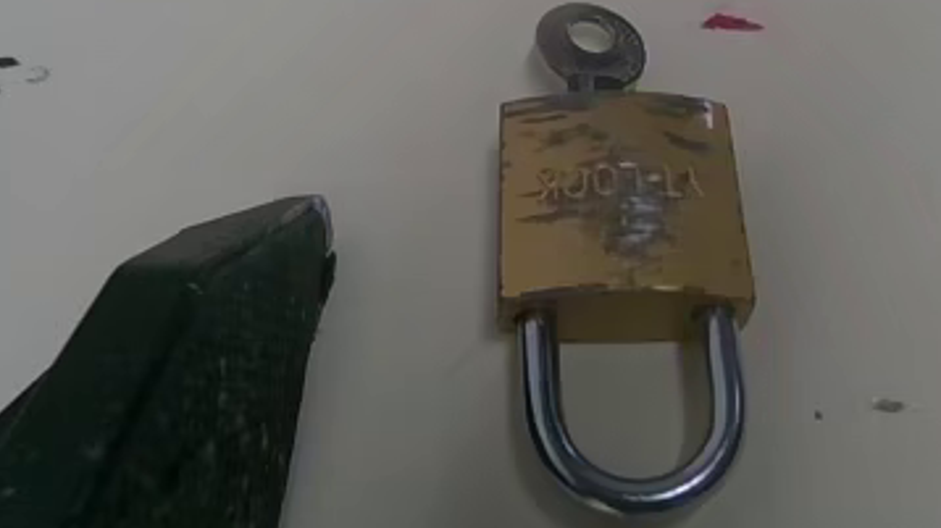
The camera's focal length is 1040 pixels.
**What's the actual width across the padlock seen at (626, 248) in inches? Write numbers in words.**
one inch

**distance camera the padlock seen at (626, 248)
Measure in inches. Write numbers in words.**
four inches

